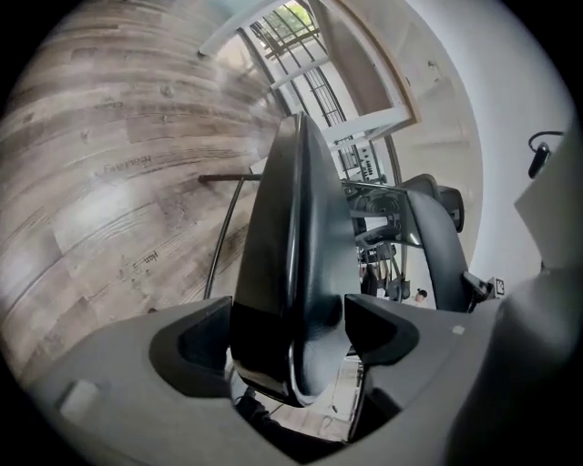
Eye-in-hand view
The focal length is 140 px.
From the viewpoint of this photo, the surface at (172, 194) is 32 cm away.
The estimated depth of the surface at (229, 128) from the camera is 54 cm.
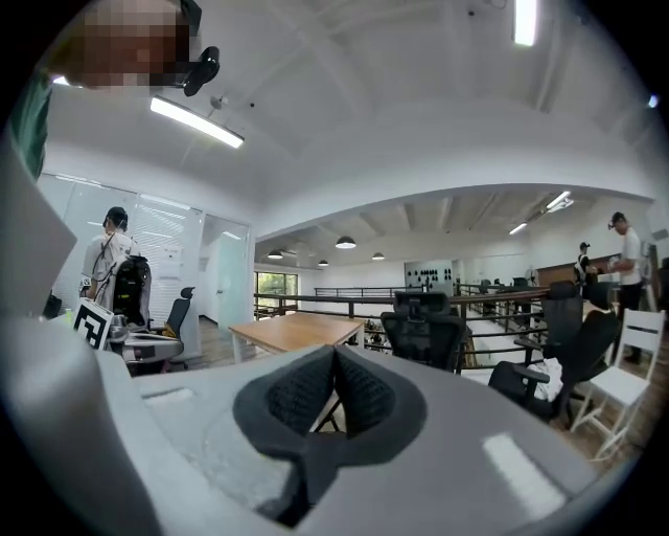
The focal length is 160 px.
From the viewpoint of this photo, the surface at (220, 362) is 175 cm away.
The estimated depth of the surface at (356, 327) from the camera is 144 cm.
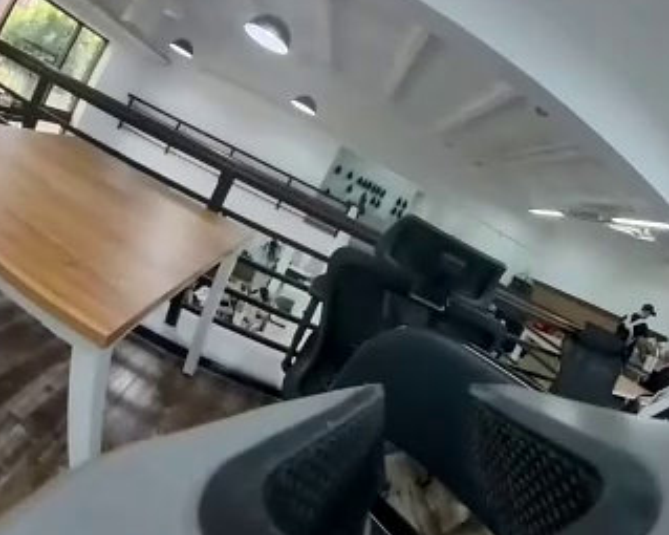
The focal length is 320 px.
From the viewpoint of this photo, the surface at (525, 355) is 278 cm away.
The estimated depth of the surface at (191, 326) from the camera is 173 cm.
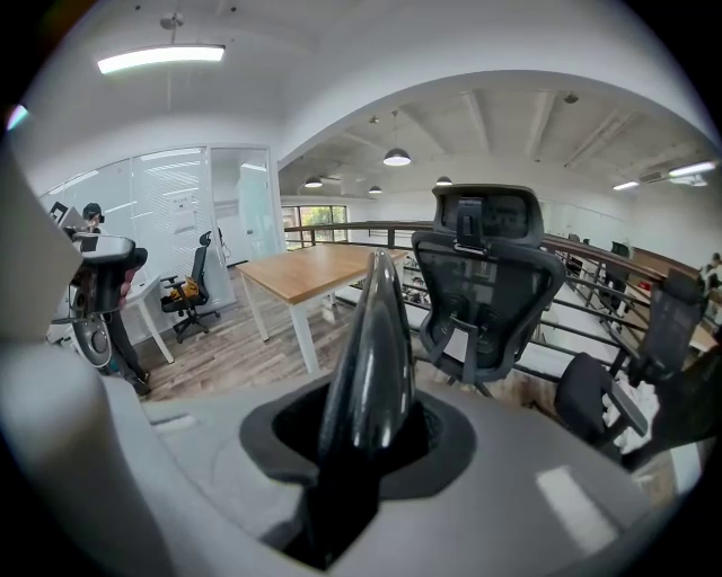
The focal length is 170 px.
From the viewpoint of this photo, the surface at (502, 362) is 56 cm away.
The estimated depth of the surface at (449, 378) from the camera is 104 cm.
